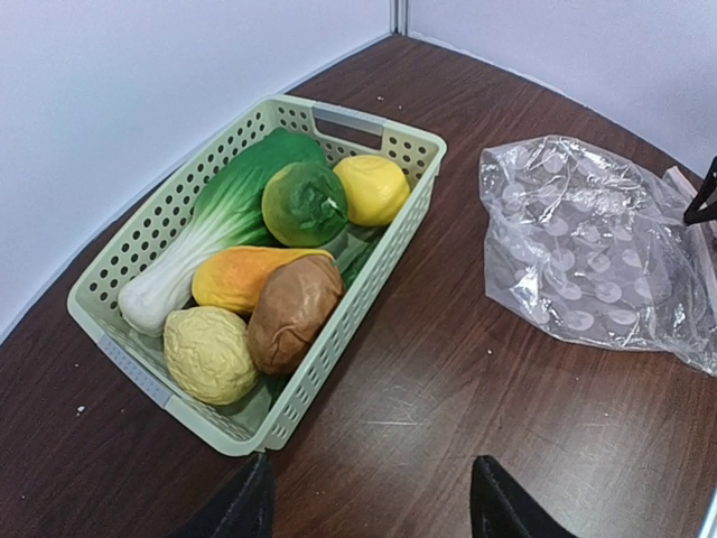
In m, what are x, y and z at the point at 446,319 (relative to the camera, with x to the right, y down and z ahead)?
(0.067, 0.033, 0.314)

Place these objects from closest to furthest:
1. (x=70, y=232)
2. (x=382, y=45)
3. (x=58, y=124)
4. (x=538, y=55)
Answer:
(x=58, y=124), (x=70, y=232), (x=538, y=55), (x=382, y=45)

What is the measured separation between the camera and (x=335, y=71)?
538mm

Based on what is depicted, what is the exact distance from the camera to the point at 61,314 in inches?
12.97

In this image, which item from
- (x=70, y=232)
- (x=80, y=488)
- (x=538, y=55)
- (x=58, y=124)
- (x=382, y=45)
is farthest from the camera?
(x=382, y=45)

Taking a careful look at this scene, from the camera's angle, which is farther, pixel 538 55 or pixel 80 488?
pixel 538 55

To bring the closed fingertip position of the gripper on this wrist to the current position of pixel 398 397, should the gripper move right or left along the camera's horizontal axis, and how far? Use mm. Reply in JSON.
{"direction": "right", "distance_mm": 22}

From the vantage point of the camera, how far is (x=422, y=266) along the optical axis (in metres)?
0.34

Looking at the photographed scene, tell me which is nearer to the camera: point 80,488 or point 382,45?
point 80,488

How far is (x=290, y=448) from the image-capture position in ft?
0.86

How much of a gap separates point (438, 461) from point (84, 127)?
493 mm

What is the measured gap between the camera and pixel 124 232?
27.4 cm

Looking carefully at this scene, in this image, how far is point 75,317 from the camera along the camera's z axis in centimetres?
23.1

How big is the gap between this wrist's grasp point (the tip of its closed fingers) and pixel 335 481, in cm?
18.5

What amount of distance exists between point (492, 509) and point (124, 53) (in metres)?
0.50

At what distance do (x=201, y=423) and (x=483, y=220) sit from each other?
0.31m

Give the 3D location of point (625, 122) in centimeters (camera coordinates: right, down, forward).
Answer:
(41.9, -25.6, 47.9)

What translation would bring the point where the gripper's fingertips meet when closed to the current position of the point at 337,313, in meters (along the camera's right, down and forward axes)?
(-0.019, -0.033, 0.134)

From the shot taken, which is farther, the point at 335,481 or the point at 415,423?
the point at 415,423

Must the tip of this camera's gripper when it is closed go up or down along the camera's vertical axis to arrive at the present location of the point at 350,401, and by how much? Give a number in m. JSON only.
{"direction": "down", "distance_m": 0.041}

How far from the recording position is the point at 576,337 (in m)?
0.29

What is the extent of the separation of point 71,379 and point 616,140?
0.75m

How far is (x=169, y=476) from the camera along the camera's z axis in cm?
24.9

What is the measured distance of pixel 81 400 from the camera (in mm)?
280

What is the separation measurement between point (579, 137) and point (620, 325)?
0.967 feet

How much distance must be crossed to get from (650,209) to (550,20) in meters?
0.36

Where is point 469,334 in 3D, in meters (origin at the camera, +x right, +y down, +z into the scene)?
(0.085, 0.045, 0.306)
